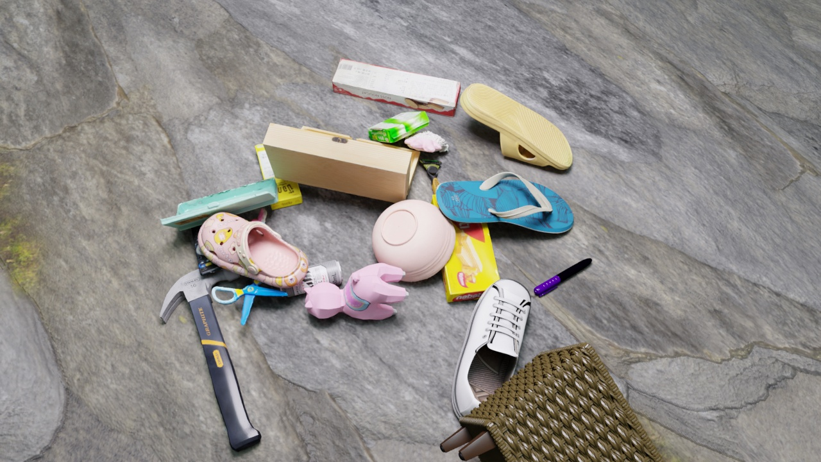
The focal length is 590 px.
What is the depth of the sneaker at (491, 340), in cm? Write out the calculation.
Edges: (503, 279), (459, 418)
Physical size parallel to the image plane ≈ 22.8 cm
Size in the image = sqrt((503 - 459)^2 + (418 - 279)^2) = 146 px
Depth = focal length * physical size / size in the image = 590 * 22.8 / 146 = 92.1 cm
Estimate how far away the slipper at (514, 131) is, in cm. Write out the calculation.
Edges: (459, 99), (572, 163)
Physical size parallel to the image plane ≈ 26.4 cm
Size in the image = sqrt((572 - 459)^2 + (163 - 99)^2) = 130 px
Depth = focal length * physical size / size in the image = 590 * 26.4 / 130 = 119.8 cm
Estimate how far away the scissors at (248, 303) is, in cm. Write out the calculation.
Edges: (214, 300), (287, 292)
Physical size parallel to the image plane ≈ 12.0 cm
Size in the image = sqrt((287 - 214)^2 + (300 - 292)^2) = 73 px
Depth = focal length * physical size / size in the image = 590 * 12.0 / 73 = 97.0 cm
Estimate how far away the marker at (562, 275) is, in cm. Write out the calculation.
Edges: (534, 294), (592, 260)
Physical size parallel to the image plane ≈ 12.0 cm
Size in the image = sqrt((592 - 534)^2 + (294 - 260)^2) = 67 px
Depth = focal length * physical size / size in the image = 590 * 12.0 / 67 = 105.7 cm
